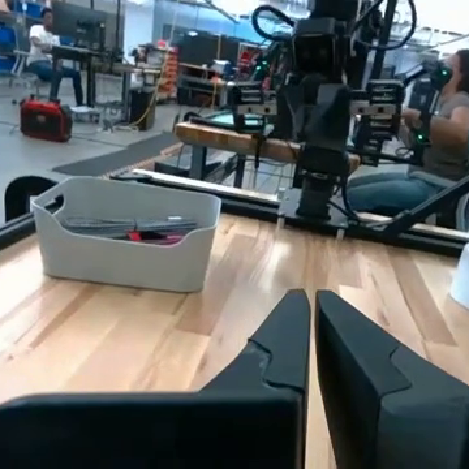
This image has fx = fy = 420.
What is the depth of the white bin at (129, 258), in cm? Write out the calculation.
True size ≈ 18.6 cm
Edge pixels: (34, 222), (213, 244)
Size in pixels = √((213 − 34)² + (244 − 222)²) = 180 px
Depth = focal length × true size ÷ size in pixels = 420 × 18.6 ÷ 180 = 43.4 cm
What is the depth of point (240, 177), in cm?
273.8
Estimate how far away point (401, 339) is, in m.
0.470
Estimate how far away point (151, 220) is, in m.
0.545
